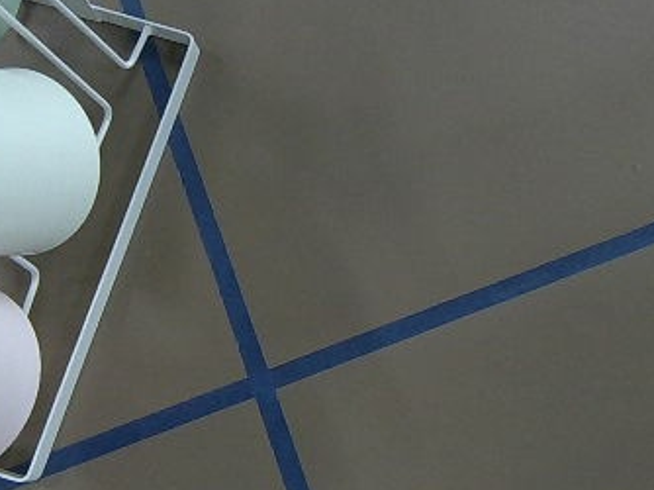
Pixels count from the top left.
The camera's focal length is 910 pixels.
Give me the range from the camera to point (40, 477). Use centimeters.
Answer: 42.9 cm
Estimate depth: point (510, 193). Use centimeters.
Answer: 43.9 cm
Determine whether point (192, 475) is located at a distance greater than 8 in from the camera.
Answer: Yes
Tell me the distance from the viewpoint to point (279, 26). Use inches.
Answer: 18.4 in
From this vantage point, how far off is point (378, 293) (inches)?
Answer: 17.1 in
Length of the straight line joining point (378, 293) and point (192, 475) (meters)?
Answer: 0.120 m
